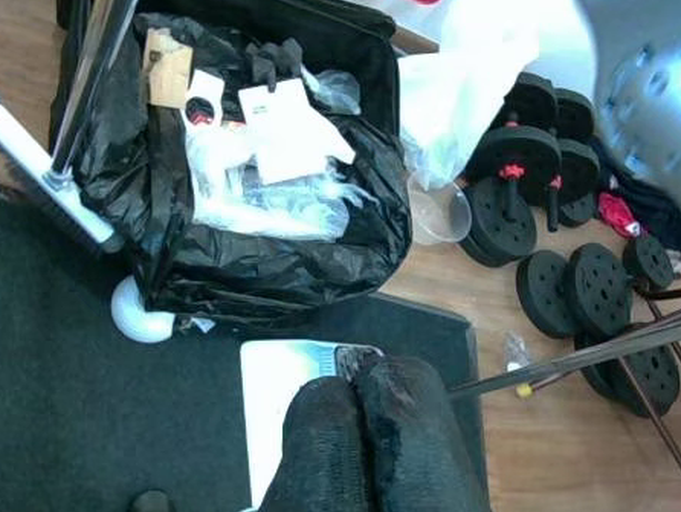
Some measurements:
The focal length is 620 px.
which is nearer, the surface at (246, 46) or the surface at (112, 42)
surface at (112, 42)
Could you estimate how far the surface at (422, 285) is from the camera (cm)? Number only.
119.0
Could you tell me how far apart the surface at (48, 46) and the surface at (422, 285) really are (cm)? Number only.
75.1
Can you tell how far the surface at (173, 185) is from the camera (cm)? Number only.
74.2
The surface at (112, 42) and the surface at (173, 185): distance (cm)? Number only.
28.3
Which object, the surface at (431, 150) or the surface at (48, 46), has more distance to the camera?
surface at (431, 150)
